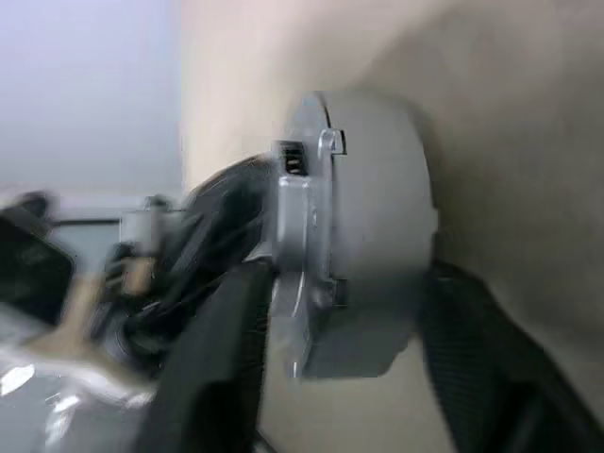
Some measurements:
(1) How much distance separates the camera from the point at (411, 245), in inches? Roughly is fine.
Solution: Approximately 3 inches
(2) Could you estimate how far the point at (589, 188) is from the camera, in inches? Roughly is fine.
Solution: Approximately 3 inches
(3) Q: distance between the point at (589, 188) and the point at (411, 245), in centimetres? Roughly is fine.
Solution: Approximately 4 centimetres
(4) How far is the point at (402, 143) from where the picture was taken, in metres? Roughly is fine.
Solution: Approximately 0.09 metres
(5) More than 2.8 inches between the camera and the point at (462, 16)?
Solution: Yes
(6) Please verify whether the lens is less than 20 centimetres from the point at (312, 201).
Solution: Yes
